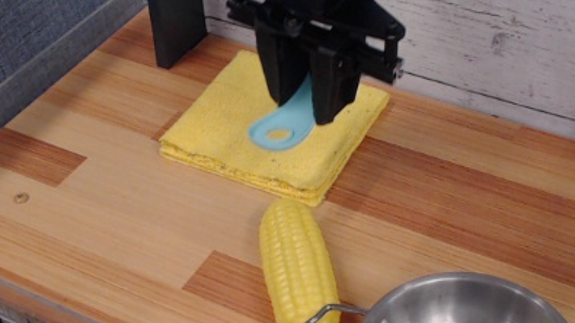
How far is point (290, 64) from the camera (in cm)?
45.9
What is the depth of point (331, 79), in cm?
42.7
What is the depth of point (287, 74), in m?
0.461
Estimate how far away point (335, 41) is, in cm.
42.1
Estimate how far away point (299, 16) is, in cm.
41.5
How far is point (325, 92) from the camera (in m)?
0.436
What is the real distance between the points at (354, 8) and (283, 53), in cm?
5.0
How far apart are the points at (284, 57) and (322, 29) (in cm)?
2.8
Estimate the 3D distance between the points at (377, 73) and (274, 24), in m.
0.060
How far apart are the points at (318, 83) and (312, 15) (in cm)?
3.6
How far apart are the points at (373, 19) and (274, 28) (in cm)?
5.4
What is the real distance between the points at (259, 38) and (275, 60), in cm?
1.4
